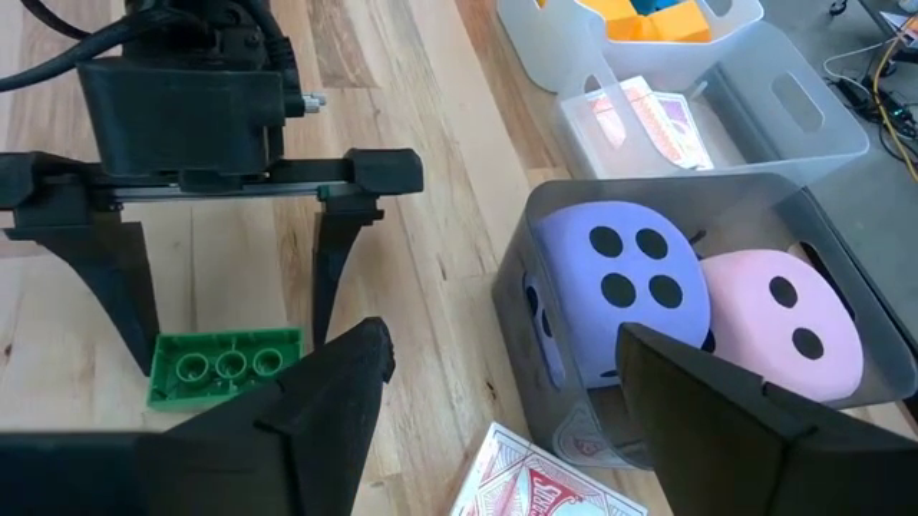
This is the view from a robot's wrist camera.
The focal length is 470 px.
[INFO] axial distance tip to the pink die @ (782, 324): 4.2 inches
[INFO] Image-frame vertical shift to point the gripper at the green block: down
[INFO] measured fingertip distance to the purple die @ (626, 277): 5.0 inches
[INFO] the pink die @ (782, 324) left/right of gripper: right
[INFO] the green block offset from gripper (L/R): 4.9 inches to the left
[INFO] the green block depth: 8.4 inches
